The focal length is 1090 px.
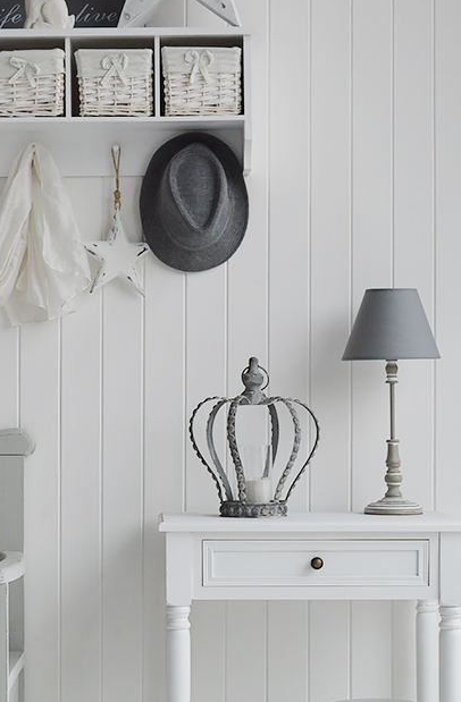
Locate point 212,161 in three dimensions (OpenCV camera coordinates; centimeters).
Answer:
(-4, -45, 259)

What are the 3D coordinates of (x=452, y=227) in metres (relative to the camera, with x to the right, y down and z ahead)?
(0.53, -0.30, 2.65)

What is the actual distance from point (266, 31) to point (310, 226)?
1.58ft

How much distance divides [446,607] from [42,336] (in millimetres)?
1111

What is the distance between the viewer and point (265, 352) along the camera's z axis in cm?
262

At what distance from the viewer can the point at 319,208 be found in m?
2.64

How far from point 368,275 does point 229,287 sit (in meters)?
0.33

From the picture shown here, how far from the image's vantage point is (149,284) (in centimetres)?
261

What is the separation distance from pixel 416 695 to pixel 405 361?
79cm

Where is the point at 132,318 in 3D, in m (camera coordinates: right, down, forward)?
(-0.24, -0.08, 2.61)

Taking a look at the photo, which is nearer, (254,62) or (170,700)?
(170,700)

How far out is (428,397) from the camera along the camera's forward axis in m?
2.63

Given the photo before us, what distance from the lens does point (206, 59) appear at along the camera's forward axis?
2422 millimetres

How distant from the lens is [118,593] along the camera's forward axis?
2.58m

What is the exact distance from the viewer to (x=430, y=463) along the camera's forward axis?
2620 millimetres

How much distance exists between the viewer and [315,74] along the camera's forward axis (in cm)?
266

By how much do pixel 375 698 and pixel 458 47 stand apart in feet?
5.14

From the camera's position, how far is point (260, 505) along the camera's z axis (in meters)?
2.37

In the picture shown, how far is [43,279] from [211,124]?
0.53 m
